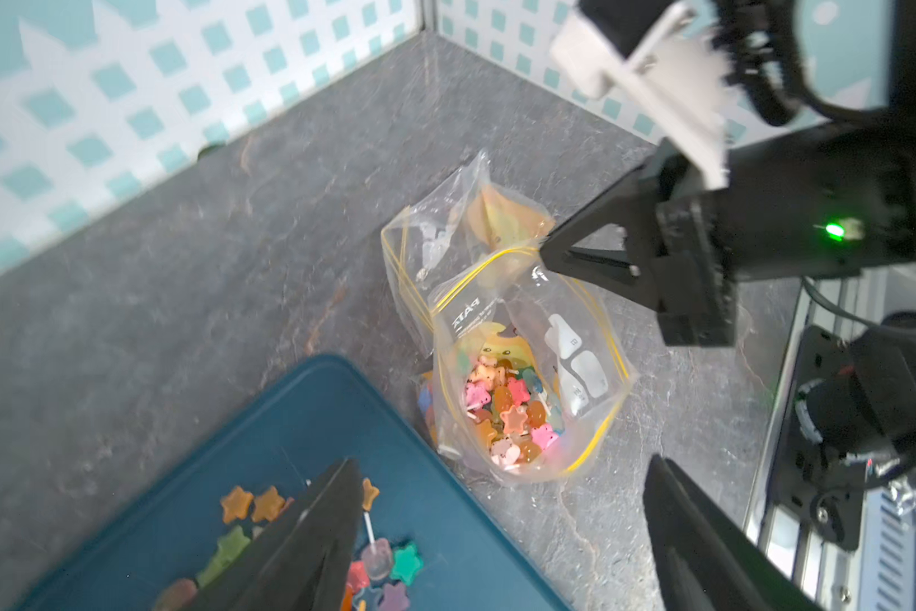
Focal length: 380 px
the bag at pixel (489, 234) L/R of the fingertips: left
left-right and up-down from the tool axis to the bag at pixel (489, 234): left: 1.2 centimeters / down: 8.3 centimeters
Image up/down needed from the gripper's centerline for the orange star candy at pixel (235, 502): down
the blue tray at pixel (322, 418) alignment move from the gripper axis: left: 15.7 centimeters / down: 17.1 centimeters
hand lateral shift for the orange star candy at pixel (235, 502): left: 20.4 centimeters
